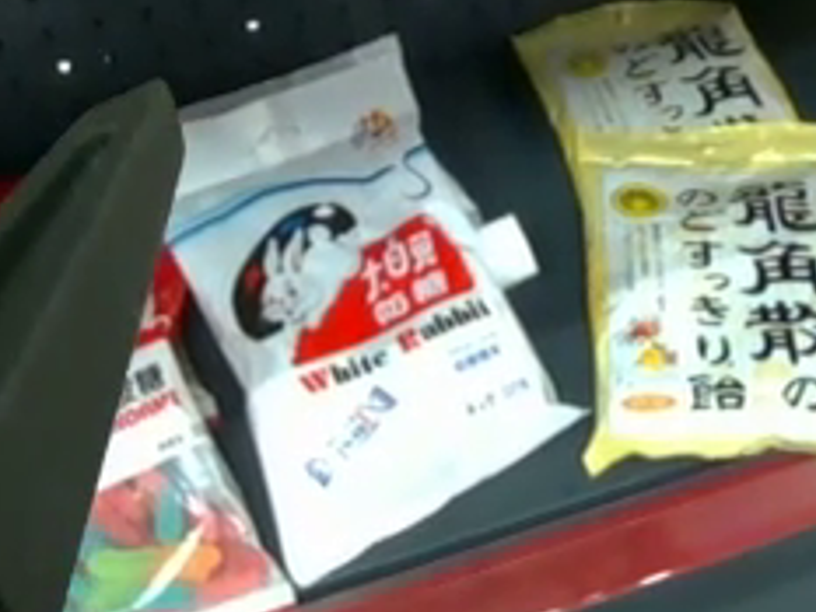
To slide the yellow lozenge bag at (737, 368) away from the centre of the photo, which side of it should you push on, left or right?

left

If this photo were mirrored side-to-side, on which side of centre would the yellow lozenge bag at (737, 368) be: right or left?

left

